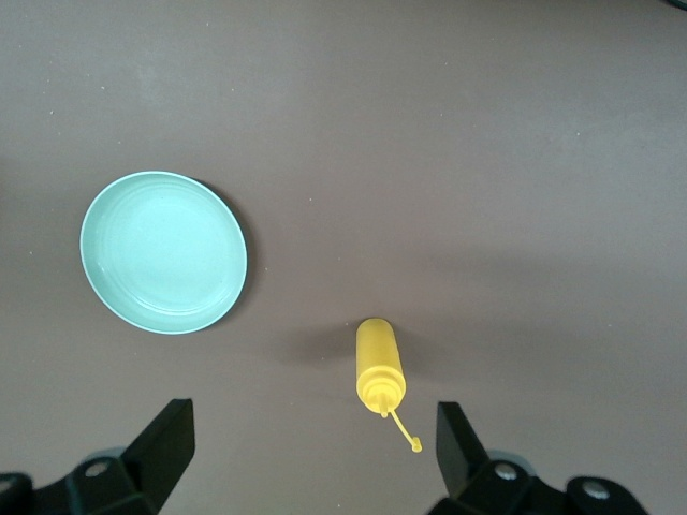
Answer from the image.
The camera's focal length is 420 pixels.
[request] Measure the width of the mint green plate from the image.
[reply] 19.7 cm
[request] Tell me how far it is between the yellow squeeze bottle @ [380, 385] and the mint green plate @ [165, 260].
[reply] 30.6 cm
[request] What's the range from the camera to the mint green plate?
[reply] 51.1 cm
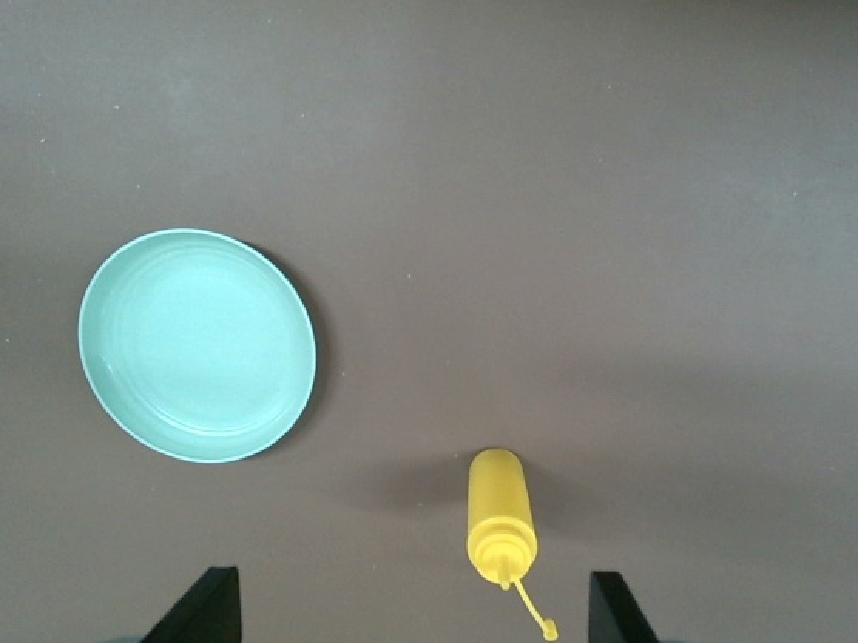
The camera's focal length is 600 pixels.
[request] Tell me how far it is between the mint green plate @ [196, 336] and the yellow squeeze bottle @ [502, 545].
[reply] 31.4 cm
[request] What's the range from the camera to the yellow squeeze bottle?
[reply] 39.0 cm
